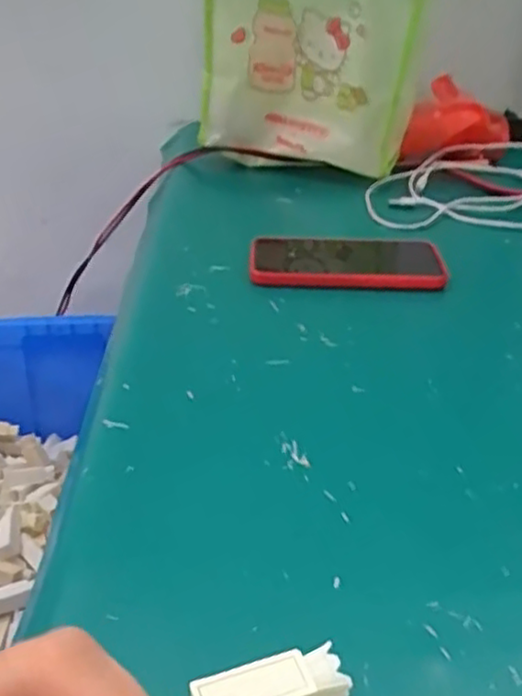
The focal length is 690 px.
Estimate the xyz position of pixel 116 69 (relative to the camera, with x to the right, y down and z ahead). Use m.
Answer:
(-0.159, -0.307, 0.772)

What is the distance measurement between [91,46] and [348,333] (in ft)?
1.31

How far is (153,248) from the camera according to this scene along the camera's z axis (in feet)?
2.25

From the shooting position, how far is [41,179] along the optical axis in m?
0.98

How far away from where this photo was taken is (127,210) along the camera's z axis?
2.954ft

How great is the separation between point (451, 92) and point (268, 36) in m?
0.24

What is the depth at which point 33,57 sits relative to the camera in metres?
0.68

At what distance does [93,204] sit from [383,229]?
55.9cm

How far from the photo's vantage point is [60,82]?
2.433ft

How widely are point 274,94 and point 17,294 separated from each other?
0.64 m

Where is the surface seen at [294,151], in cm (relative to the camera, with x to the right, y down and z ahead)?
(3.9, -22.7, 81.4)

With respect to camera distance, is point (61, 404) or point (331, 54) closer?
point (331, 54)

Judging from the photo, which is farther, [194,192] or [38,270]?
[38,270]

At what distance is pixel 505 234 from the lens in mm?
697

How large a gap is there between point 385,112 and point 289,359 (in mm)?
363

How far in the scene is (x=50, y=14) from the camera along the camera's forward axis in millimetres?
577

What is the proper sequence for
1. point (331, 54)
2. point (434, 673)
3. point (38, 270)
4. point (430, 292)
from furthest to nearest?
point (38, 270)
point (331, 54)
point (430, 292)
point (434, 673)

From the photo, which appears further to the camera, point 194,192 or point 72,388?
point 72,388

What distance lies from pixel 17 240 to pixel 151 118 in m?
0.32

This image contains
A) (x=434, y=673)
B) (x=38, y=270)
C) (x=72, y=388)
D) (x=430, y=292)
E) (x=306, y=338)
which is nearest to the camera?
(x=434, y=673)

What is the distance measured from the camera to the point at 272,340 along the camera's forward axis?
0.51 meters

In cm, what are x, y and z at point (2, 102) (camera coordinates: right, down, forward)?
(-28.4, -26.9, 76.1)

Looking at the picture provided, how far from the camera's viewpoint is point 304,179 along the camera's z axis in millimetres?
819
